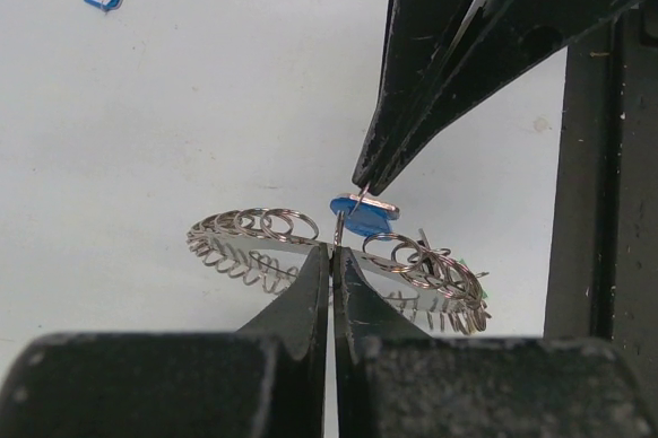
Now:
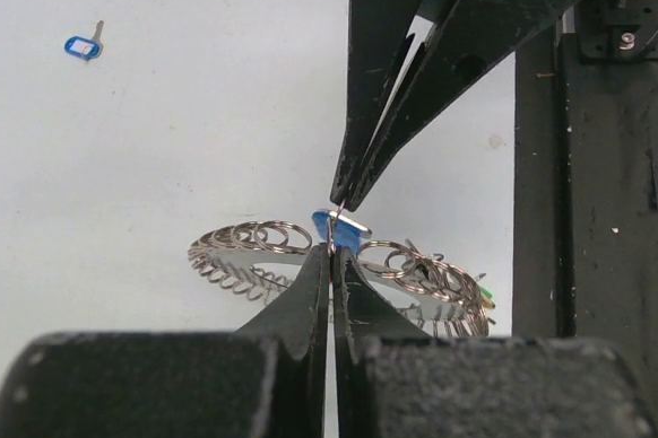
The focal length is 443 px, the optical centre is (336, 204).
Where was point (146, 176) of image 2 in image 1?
[166, 140]
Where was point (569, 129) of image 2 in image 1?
[622, 116]
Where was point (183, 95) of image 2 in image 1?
[207, 55]
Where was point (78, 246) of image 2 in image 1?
[95, 209]
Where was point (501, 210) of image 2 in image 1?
[541, 199]
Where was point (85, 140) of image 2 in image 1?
[103, 98]
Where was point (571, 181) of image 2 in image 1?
[620, 172]
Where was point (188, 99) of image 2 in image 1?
[212, 60]
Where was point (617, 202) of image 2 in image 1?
out of view
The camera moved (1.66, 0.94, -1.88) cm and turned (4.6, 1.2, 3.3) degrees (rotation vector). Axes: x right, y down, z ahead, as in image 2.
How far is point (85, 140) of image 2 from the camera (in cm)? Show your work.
In image 1: (103, 98)
Lens distortion: small
Without the rotation = (103, 98) rotated by (-4.6, -1.2, -3.3) degrees = (90, 148)
Disparity in y = 148 - 140 = 8 px, too small to triangulate
Depth by eye: about 45.4 cm
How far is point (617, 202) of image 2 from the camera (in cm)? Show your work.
In image 1: out of view, so can't triangulate
Depth by eye: about 34.0 cm
